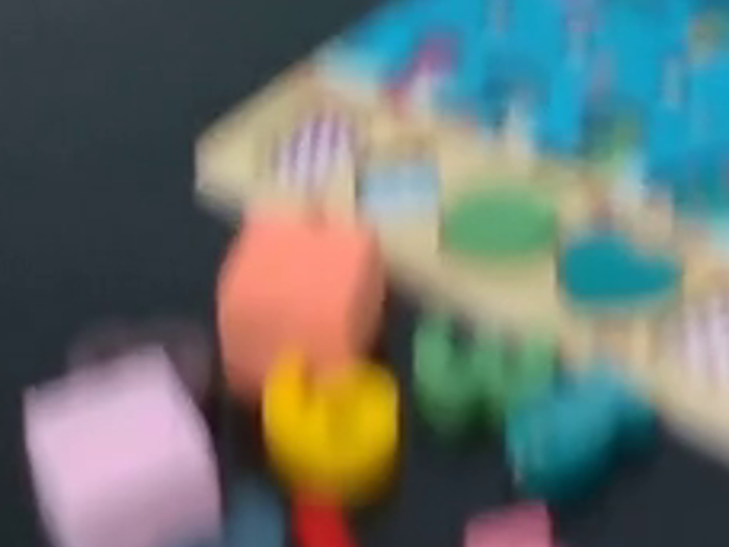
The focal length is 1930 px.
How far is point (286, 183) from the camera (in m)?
0.517
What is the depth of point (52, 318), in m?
0.483
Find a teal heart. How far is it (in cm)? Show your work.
Position in the image: (605, 273)
Edge pixels: (561, 271), (679, 271)
Span in the image = 679 − 561 = 118 px
True span ≈ 3.0 cm
Depth = focal length × true span / span in the image = 1930 × 3.0 / 118 = 49.1 cm
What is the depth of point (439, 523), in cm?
42.7
